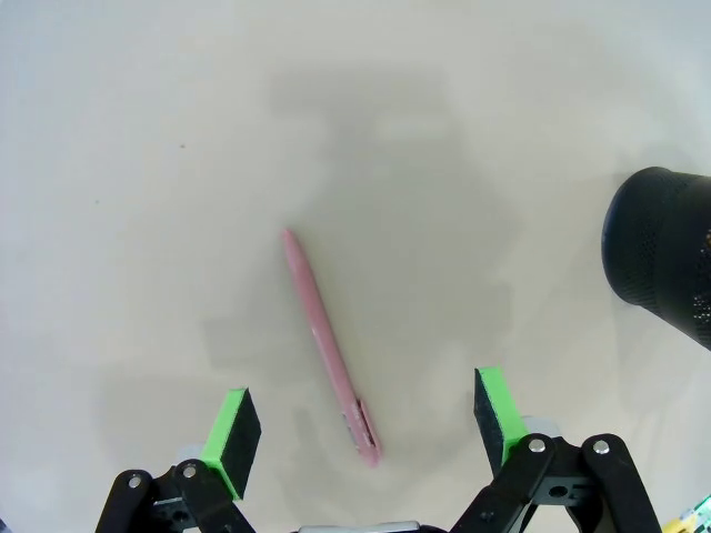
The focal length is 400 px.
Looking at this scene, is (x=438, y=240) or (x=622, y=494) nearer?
(x=622, y=494)

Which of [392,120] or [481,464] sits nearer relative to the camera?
[392,120]

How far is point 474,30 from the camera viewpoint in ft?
0.529

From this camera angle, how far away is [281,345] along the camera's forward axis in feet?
0.662

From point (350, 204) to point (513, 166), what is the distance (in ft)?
0.266

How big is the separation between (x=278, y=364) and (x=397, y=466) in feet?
0.323

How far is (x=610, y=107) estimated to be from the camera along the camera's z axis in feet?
0.560

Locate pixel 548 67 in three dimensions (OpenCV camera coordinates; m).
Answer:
(0.095, -0.102, 0.166)

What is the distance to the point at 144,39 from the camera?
0.157m

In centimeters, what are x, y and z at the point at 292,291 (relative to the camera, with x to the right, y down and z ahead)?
(-3.1, 0.9, 19.4)

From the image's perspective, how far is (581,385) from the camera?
0.215 m

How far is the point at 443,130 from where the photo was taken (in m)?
0.175

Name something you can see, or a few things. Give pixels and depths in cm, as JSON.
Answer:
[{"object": "holder", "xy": [661, 261], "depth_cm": 14.5}, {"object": "pen", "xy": [326, 339], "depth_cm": 19.7}]

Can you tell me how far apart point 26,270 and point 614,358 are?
367mm

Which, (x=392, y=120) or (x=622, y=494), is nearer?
(x=622, y=494)

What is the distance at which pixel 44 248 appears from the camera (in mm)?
184

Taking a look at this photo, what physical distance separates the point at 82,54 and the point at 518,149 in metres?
0.232

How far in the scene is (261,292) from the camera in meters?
0.194
